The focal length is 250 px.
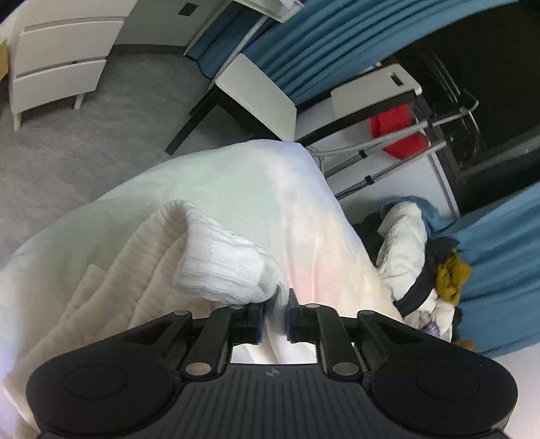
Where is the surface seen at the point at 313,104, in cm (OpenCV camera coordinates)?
(20.2, -71.2, 122.4)

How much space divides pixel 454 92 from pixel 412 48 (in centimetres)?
37.4

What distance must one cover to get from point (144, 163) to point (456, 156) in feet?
5.915

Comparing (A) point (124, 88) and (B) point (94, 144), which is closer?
(B) point (94, 144)

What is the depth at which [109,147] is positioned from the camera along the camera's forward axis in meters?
0.916

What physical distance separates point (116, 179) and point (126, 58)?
38.15 inches

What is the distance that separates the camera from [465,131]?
116.9 cm

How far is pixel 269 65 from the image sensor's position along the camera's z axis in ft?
4.214

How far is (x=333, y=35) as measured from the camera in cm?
105.0

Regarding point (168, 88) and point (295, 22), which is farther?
point (168, 88)

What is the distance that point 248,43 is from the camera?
1216mm

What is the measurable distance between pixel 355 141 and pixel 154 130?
107.2cm

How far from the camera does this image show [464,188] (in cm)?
132.0

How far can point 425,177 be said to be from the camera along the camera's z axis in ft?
4.165

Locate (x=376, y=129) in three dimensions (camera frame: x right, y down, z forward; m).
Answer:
(0.491, -0.523, 1.089)

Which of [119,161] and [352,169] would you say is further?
[352,169]

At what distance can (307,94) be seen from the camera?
4.128ft
